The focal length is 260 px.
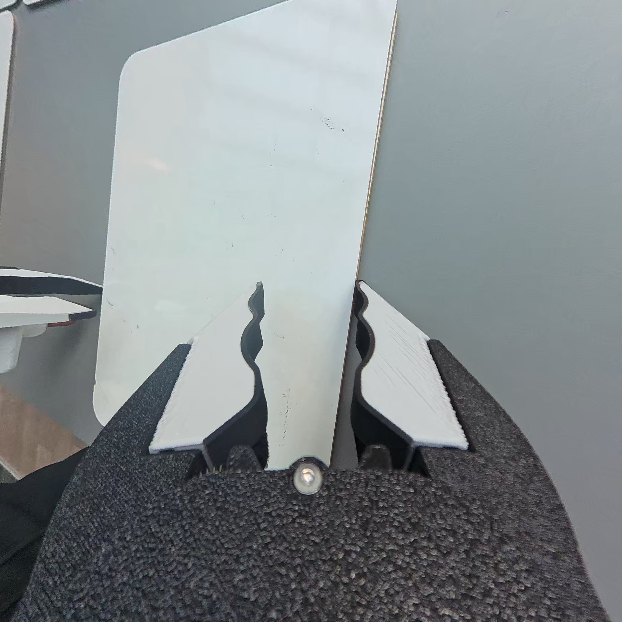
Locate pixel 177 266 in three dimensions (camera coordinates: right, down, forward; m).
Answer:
(-0.106, -0.036, 0.207)

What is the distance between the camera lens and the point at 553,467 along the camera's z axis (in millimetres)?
121

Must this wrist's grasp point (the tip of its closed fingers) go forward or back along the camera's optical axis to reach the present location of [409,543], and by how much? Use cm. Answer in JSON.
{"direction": "back", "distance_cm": 10.9}

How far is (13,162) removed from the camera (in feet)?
0.986

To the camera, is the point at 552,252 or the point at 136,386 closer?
the point at 552,252

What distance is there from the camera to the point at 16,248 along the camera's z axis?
301mm

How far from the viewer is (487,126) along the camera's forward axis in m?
0.129

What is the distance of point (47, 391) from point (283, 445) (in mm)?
289

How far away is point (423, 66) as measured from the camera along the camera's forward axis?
13.9 centimetres

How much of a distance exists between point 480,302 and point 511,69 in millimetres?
112

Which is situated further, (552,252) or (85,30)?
(85,30)

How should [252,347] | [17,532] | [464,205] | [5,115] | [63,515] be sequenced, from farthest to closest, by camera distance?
[5,115] → [17,532] → [464,205] → [252,347] → [63,515]

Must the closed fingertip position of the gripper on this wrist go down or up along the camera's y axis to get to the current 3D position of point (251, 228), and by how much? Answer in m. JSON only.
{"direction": "up", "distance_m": 0.043}

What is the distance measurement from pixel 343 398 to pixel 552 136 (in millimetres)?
166

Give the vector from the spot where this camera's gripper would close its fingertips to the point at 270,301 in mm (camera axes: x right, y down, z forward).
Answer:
(-27, 8, 23)

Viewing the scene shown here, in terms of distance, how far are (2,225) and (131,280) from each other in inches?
9.45

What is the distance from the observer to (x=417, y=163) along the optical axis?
14.1 cm

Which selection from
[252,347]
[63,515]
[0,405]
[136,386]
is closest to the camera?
[63,515]

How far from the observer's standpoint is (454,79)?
13.4 centimetres

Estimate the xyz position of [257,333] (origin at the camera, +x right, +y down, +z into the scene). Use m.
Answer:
(-0.022, 0.009, 0.106)

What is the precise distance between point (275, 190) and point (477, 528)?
0.181m

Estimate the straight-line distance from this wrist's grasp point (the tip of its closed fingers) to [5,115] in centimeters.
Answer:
44.3

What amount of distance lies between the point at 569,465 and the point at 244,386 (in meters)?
0.152

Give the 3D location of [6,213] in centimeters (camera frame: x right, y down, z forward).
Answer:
(-36.0, -11.5, 30.8)

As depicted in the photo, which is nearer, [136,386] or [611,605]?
[611,605]

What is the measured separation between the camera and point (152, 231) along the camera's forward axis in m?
0.216

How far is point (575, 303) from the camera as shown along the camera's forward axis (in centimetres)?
11.7
